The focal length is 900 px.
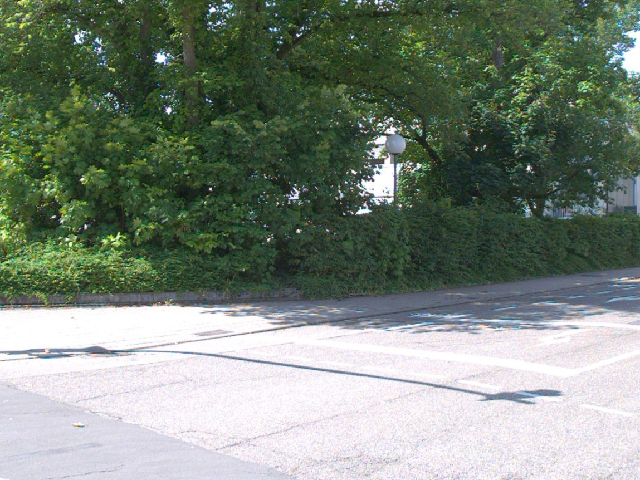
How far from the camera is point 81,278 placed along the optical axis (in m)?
17.3

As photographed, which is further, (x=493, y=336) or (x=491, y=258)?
(x=491, y=258)

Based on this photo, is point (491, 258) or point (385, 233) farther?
point (491, 258)

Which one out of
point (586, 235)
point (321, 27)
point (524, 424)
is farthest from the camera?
point (586, 235)

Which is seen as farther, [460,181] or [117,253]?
[460,181]

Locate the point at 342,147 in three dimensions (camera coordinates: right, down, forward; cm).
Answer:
(51, -205, 2084)

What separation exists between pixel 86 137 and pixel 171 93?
9.45ft

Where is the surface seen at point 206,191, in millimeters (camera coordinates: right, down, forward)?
(-2601, -1054, 20423)

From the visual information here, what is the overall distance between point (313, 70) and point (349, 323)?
9011 millimetres

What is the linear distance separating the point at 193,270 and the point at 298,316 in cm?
297

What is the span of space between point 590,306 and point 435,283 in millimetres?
6225

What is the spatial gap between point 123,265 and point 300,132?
492cm

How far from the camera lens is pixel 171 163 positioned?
18.6 meters

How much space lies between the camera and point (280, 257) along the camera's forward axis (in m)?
21.0

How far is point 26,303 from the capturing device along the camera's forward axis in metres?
16.8

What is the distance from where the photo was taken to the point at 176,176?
760 inches

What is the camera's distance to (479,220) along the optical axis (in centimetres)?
2647

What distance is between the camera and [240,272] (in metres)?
20.0

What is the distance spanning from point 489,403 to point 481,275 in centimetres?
1857

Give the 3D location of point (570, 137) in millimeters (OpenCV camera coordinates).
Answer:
(8201, -3229, 30095)

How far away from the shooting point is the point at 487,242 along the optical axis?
26.8 meters

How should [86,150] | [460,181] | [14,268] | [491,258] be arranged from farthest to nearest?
[460,181] > [491,258] > [86,150] > [14,268]

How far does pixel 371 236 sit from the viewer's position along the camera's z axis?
21.9 metres
